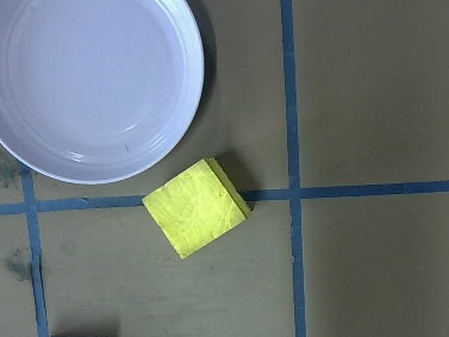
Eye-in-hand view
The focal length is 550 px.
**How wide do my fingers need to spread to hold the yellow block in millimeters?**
69 millimeters, roughly.

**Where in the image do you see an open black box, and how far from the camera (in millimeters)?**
No open black box in view, so I can't say.

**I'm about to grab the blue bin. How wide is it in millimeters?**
I don't see any blue bin in this image.

